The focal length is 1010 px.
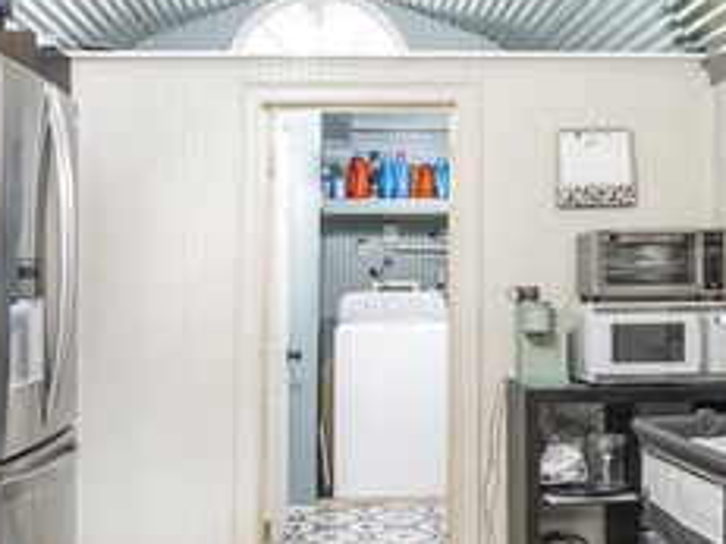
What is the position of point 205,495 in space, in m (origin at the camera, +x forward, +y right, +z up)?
(4.11, -0.65, -0.93)

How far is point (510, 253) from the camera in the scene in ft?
13.7

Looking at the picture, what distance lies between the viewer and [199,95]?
4239 mm

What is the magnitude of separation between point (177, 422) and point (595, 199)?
194cm

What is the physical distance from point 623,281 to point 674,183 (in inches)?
25.6

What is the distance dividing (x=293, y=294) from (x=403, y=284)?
2.73ft

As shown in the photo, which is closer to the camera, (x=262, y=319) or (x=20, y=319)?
(x=20, y=319)

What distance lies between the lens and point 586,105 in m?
4.23

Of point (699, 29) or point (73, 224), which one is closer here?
point (73, 224)

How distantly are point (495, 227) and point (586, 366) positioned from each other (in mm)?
753

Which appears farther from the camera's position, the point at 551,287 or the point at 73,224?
the point at 551,287

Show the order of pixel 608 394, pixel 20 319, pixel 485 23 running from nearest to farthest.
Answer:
pixel 20 319
pixel 608 394
pixel 485 23

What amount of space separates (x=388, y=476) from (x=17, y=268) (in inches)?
138

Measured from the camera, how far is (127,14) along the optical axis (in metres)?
5.30

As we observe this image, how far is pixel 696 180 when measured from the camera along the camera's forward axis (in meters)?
4.18

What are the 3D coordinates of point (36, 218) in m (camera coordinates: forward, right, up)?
(2.91, -0.91, 0.14)

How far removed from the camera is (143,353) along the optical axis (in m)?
4.16

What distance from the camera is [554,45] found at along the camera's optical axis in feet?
16.8

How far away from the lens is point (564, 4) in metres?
4.55

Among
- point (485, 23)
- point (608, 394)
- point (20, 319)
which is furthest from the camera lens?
point (485, 23)

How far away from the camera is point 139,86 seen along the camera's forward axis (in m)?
4.25

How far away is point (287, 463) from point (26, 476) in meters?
2.58

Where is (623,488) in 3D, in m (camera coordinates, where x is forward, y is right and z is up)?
(3.76, 1.01, -0.84)
